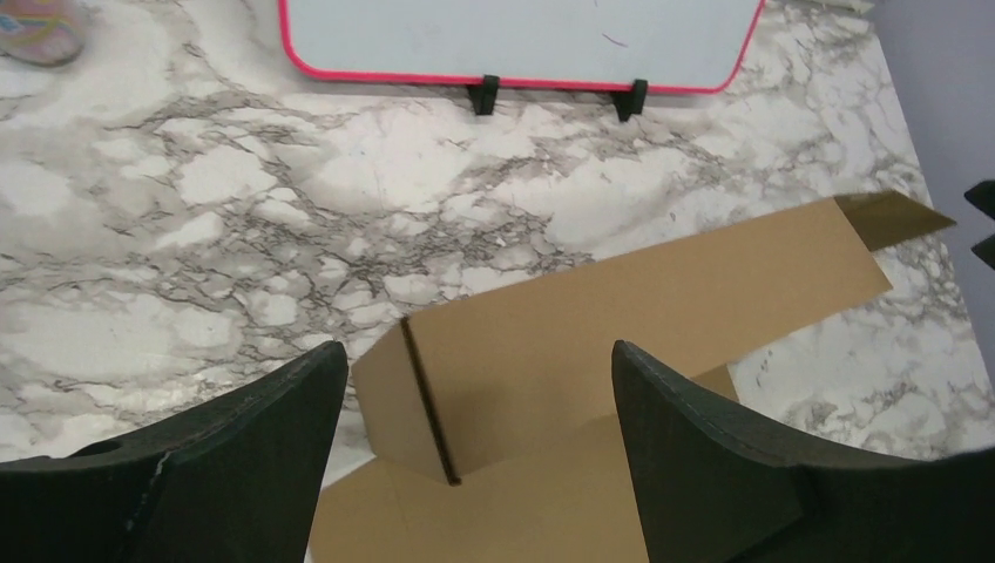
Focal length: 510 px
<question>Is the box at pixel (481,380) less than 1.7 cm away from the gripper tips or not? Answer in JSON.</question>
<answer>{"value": false}</answer>
